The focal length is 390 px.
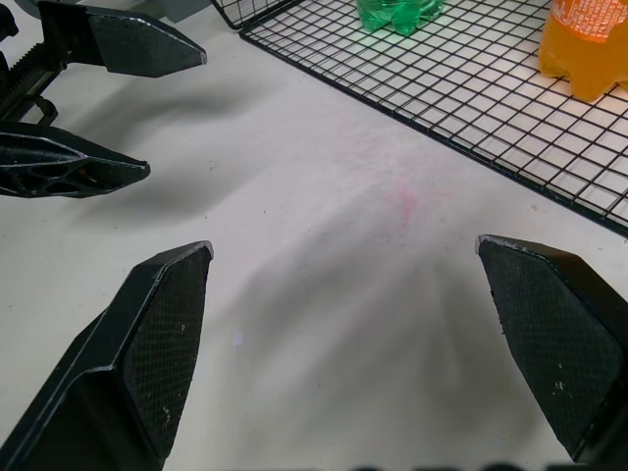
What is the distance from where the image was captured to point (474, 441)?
0.364ft

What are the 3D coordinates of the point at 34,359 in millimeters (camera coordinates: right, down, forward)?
(-116, 53, 162)

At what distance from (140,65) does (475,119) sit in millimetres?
167

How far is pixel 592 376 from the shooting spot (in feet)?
0.206

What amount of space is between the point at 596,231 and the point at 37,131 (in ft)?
0.659

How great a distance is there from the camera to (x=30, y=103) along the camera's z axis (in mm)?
164

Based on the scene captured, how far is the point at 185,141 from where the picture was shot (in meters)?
0.232

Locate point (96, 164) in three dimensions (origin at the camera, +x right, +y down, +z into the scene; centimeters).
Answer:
(-7.2, -2.4, 13.1)

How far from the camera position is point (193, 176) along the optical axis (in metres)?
0.212

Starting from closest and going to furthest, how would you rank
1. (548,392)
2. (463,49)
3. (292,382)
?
(548,392), (292,382), (463,49)

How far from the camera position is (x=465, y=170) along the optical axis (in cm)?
17.8

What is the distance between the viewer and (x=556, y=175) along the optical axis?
16.6 cm

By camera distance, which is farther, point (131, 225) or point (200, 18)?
point (200, 18)

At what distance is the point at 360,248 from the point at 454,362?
0.191 ft

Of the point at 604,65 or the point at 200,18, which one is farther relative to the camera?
the point at 200,18

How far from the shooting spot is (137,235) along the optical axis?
0.192 meters

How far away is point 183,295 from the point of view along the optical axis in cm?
8.2

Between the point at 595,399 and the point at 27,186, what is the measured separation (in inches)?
6.49

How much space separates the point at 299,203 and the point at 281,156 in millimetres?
37

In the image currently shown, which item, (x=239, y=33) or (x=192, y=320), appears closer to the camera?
(x=192, y=320)

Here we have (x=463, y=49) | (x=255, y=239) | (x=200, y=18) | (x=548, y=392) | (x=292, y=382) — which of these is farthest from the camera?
(x=200, y=18)

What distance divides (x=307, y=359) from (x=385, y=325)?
3.1 cm

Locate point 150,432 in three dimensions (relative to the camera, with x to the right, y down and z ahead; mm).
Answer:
(-26, 33, 64)
